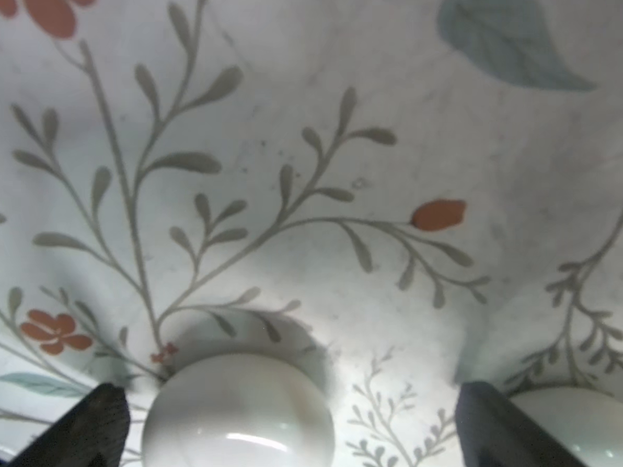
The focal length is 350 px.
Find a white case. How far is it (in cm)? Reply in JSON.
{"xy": [237, 430], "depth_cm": 8.2}
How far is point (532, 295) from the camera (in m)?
0.084
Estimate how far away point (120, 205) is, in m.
0.071
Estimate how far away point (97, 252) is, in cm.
7.6
